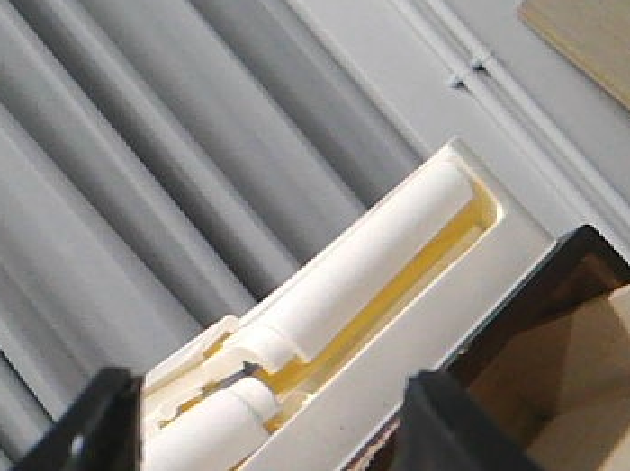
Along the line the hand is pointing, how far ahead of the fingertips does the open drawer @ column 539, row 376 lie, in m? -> 0.317 metres
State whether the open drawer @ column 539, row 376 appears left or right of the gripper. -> right
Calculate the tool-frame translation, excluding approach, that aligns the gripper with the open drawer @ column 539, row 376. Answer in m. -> 0.152 metres right and 0.199 metres down
